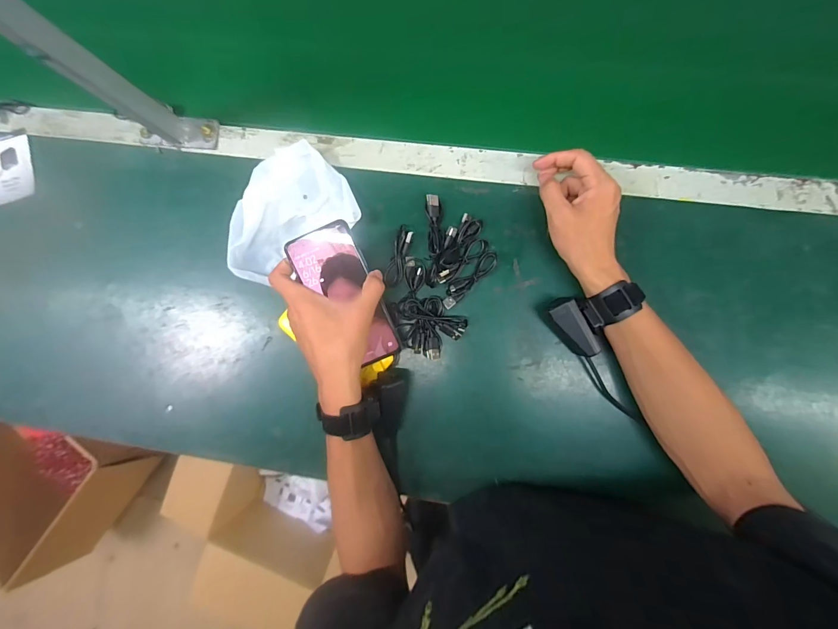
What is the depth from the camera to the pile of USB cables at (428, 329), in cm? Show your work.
Edge pixels: (395, 325), (467, 325)
True size across the line of sight ~ 8.9 cm
Size in the image = 467 - 395 = 72 px
Focal length ~ 370 px
Distance from the camera = focal length * true size / size in the image = 370 * 8.9 / 72 = 45.7 cm
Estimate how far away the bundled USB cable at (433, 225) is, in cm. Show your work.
Edge pixels: (433, 194), (436, 256)
True size across the line of sight ~ 7.8 cm
Size in the image = sqrt((436 - 433)**2 + (256 - 194)**2) = 62 px
Distance from the camera = focal length * true size / size in the image = 370 * 7.8 / 62 = 46.5 cm
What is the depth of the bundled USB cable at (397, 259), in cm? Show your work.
Edge pixels: (408, 227), (389, 287)
True size across the line of sight ~ 7.9 cm
Size in the image = sqrt((408 - 389)**2 + (287 - 227)**2) = 63 px
Distance from the camera = focal length * true size / size in the image = 370 * 7.9 / 63 = 46.4 cm
